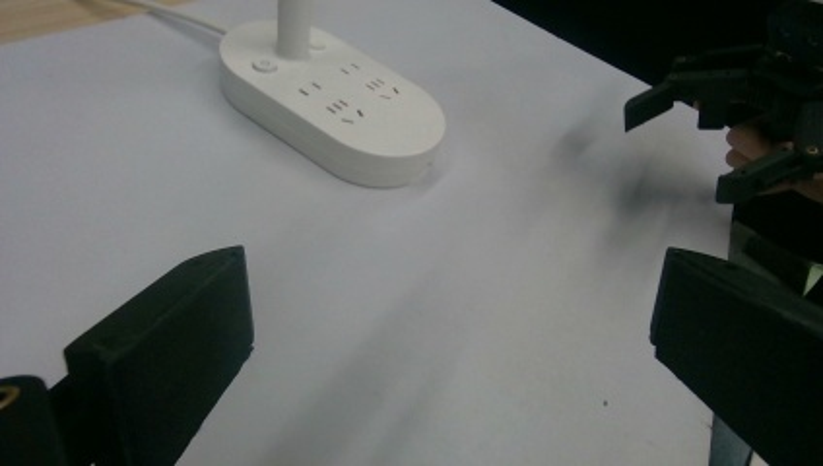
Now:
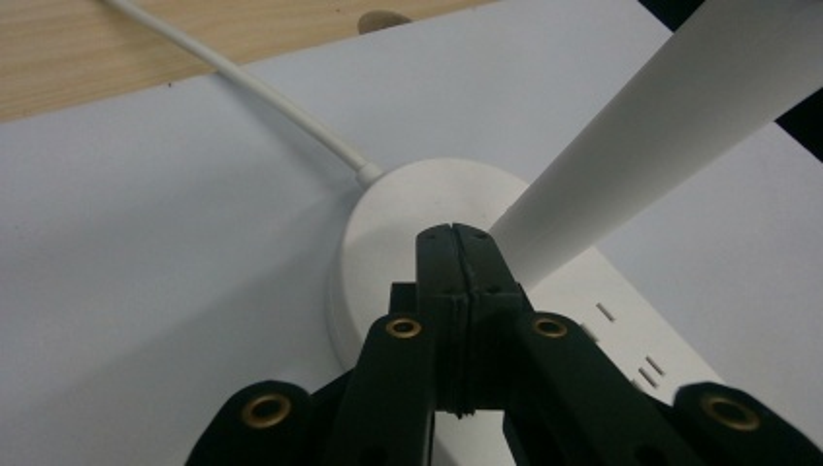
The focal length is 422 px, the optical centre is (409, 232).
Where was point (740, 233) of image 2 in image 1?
[479, 62]
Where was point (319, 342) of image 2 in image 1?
[219, 100]
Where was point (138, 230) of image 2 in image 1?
[122, 67]
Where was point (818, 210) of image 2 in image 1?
[541, 52]
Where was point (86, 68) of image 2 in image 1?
[71, 24]
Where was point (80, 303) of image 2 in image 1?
[103, 90]
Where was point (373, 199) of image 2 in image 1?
[230, 32]
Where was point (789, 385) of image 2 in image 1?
[495, 116]
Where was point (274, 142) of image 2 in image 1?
[184, 36]
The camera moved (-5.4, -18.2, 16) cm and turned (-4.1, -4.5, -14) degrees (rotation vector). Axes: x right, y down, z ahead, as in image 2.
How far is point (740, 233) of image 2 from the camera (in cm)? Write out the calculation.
In image 1: (479, 62)
Lens distortion: small
With the camera's turn undone = (479, 62) rotated by (4.1, 4.5, 14) degrees = (561, 50)
Parallax in y = 50 - 233 = -183 px
Pixels from centre = 50 - 232 = -182 px
Depth = (focal length * move down - pixels from centre * move ahead) / parallax = (422 * (-18.2) - (-182) * 16) / (-183) = (-7680.4 - (-2912)) / (-183) = -4768.4 / (-183) = 26.1 cm
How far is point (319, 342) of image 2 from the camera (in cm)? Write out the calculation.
In image 1: (219, 100)
Lens distortion: small
With the camera's turn undone = (219, 100) rotated by (4.1, 4.5, 14) degrees = (293, 32)
Parallax in y = 32 - 342 = -310 px
Pixels from centre = 32 - 232 = -200 px
Depth = (focal length * move down - pixels from centre * move ahead) / parallax = (422 * (-18.2) - (-200) * 16) / (-310) = (-7680.4 - (-3200)) / (-310) = -4480.4 / (-310) = 14.5 cm
